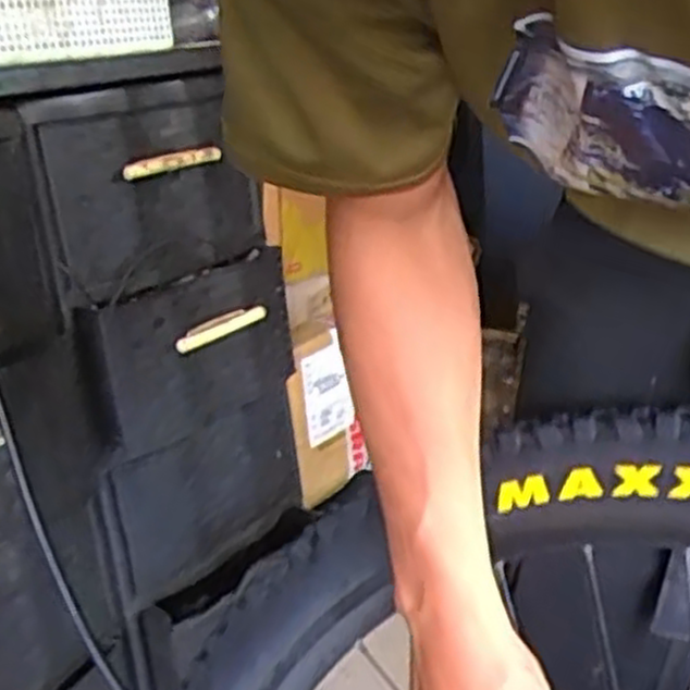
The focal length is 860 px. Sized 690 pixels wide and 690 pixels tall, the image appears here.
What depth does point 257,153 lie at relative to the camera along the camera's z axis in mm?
392

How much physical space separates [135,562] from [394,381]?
27.83 inches

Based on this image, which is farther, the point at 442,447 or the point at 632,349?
the point at 632,349

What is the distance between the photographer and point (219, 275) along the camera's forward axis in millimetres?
1049

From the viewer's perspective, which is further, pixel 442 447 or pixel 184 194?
pixel 184 194

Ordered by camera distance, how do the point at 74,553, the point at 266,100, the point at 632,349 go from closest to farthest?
the point at 266,100, the point at 632,349, the point at 74,553

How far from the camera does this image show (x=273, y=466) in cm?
122.2

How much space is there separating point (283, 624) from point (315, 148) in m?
0.348

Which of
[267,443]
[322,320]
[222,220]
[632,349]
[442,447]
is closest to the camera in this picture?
[442,447]

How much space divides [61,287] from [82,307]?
0.043 m

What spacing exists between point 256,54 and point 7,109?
1.905ft

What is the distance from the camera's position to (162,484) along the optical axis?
108.0 cm

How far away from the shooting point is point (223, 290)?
1.054 m

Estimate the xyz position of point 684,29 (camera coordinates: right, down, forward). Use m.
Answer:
(0.101, -0.094, 0.254)

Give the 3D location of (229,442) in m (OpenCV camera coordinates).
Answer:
(-0.154, 0.129, 1.143)

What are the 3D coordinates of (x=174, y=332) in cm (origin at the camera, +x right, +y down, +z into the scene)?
(-19.9, -1.5, 99.9)

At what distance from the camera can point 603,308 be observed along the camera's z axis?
1.815 ft

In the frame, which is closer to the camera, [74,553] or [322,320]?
[74,553]

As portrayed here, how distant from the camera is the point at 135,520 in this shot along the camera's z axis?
105.3 cm

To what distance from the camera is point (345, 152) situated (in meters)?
0.379

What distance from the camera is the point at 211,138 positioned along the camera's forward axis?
107.3 cm

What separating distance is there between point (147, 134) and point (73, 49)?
152 millimetres

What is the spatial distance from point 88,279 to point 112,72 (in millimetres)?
234
